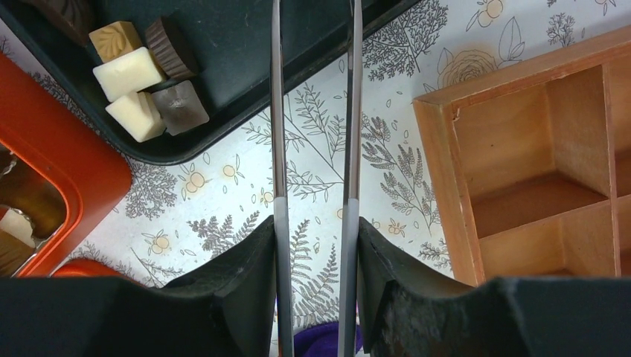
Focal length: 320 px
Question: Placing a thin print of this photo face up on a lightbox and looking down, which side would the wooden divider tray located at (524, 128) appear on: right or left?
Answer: right

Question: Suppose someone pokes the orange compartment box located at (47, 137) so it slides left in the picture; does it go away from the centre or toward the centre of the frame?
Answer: away from the centre

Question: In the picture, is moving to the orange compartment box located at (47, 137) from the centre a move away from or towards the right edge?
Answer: away from

